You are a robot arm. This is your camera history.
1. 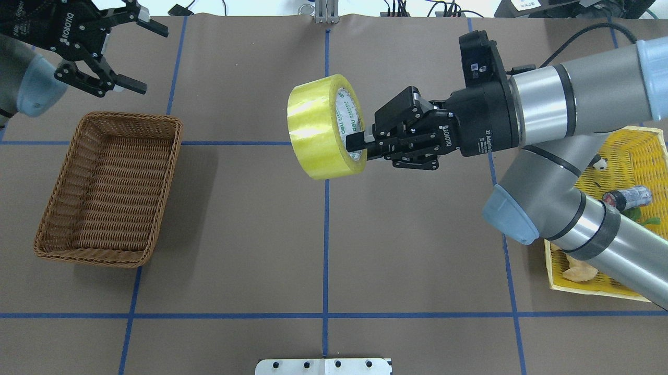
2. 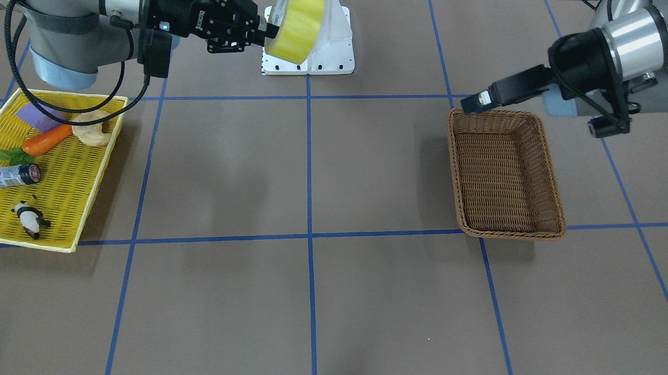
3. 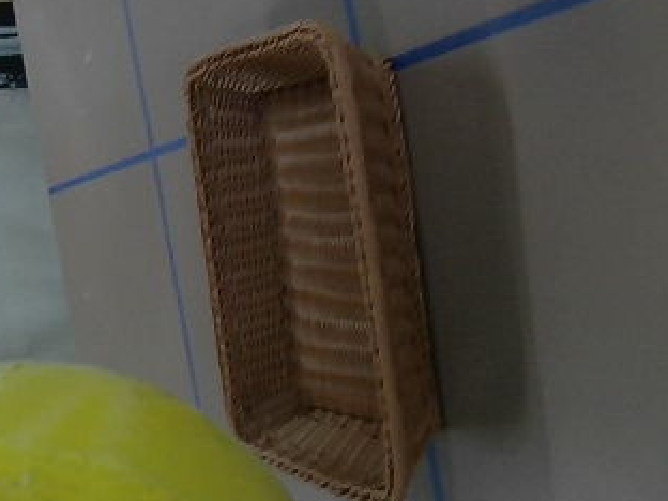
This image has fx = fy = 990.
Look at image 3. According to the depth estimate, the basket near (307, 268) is 84 cm from the camera.
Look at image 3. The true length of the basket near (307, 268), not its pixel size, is 34 cm.
